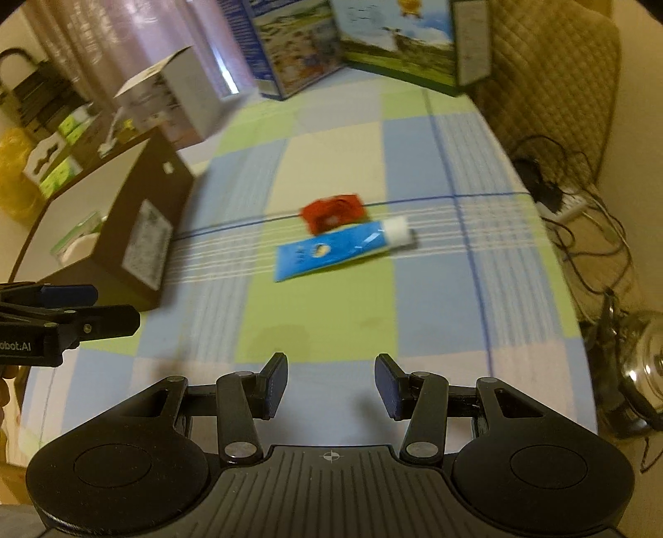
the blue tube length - 5.4 inches
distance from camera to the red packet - 12.1 inches
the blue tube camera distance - 11.6 inches
